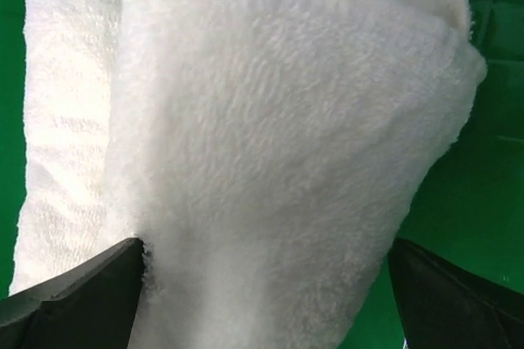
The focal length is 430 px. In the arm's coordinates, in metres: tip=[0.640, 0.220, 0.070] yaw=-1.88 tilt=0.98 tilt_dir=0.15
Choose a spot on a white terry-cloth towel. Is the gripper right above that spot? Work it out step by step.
White terry-cloth towel: at (289, 100)
Spot straight below the gripper: (265, 247)
Offset right in the image ≈ 0.026 m
Offset up in the image ≈ 0.044 m
Image right, in the arm's axes = (cos(yaw), sin(yaw)) = (cos(-1.88), sin(-1.88)) = (-0.304, -0.953)
Image up, in the arm's axes = (-sin(yaw), cos(yaw)) = (0.953, -0.304)
Move = offset right × image right + offset up × image up = 0.026 × (-0.304, -0.953) + 0.044 × (0.953, -0.304) = (0.034, -0.038) m
Goal = tip + move = (0.640, 0.220) + (0.034, -0.038) = (0.674, 0.182) m
Length of the move = √(0.034² + (-0.038)²) = 0.051 m
Lined up (within 0.02 m)? 0.051 ≥ 0.02, so no
